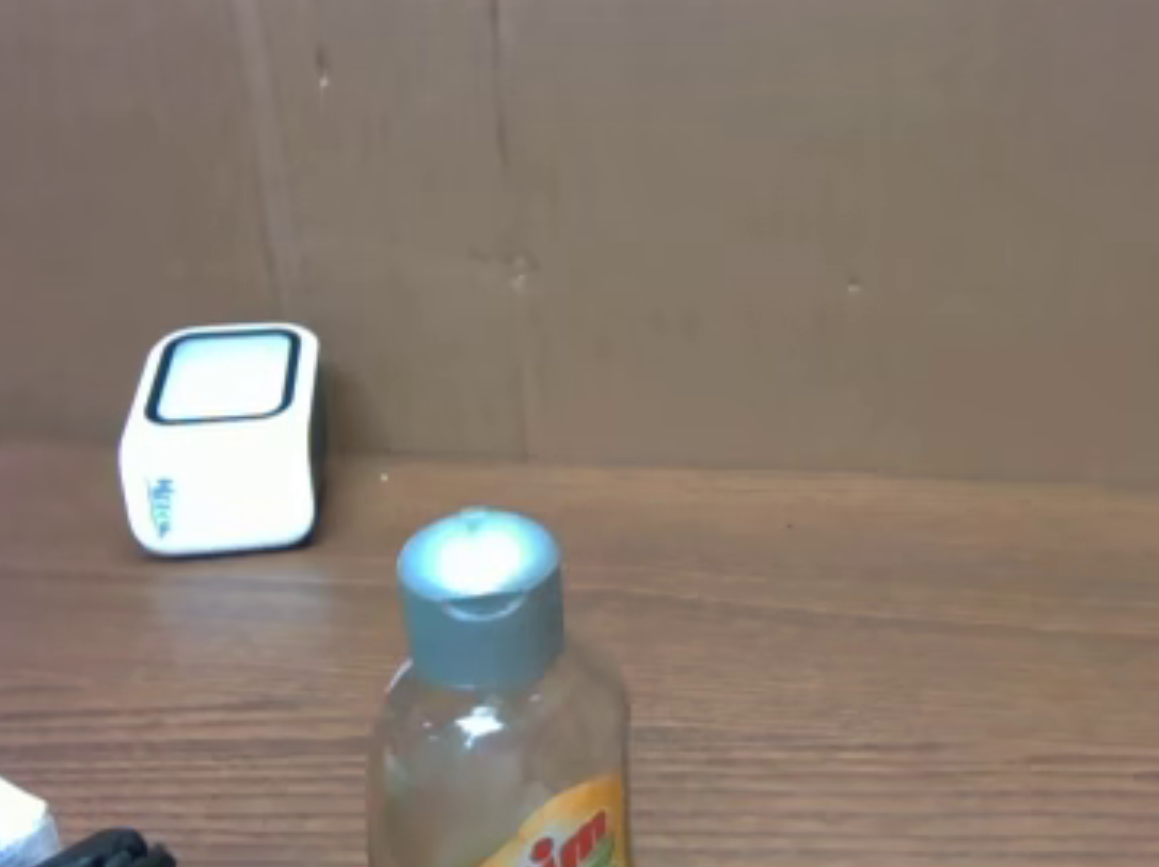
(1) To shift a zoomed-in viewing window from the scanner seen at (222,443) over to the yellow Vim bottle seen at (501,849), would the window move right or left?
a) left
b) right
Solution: b)
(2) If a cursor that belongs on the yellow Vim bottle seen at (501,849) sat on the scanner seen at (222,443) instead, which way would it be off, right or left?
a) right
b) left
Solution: b)
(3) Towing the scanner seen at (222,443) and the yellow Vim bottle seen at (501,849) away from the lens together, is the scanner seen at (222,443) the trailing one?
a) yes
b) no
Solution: b)
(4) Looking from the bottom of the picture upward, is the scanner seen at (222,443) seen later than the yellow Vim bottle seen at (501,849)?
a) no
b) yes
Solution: b)
